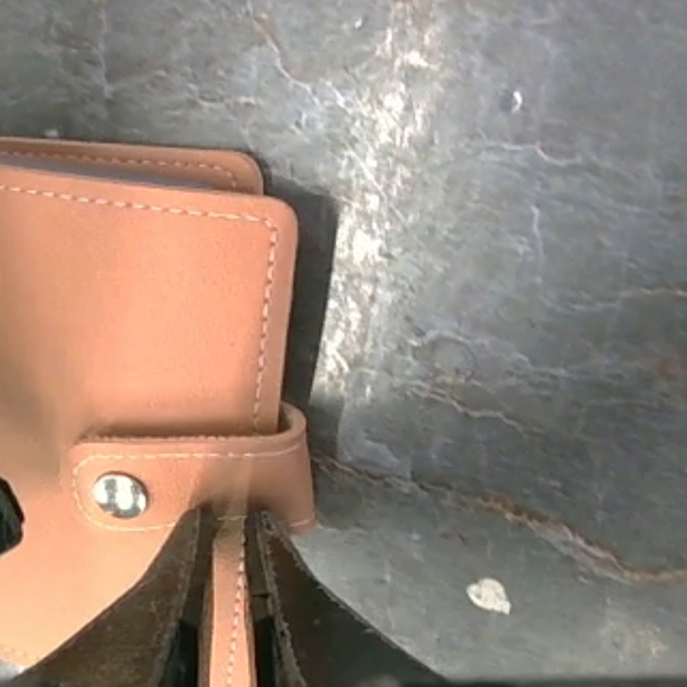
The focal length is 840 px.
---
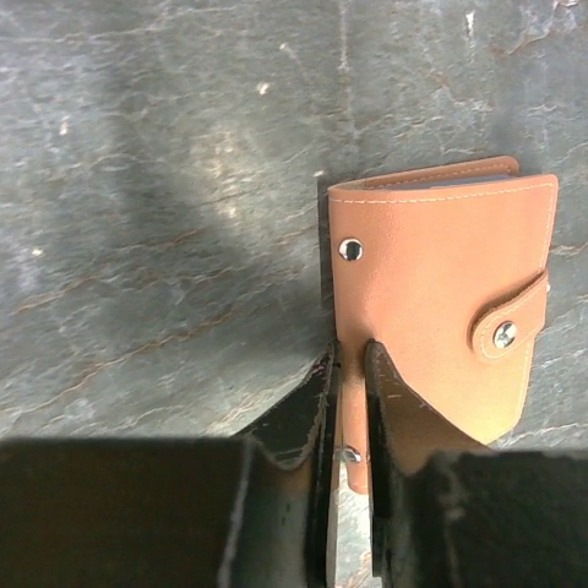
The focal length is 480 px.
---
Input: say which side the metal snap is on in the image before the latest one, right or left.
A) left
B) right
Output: A
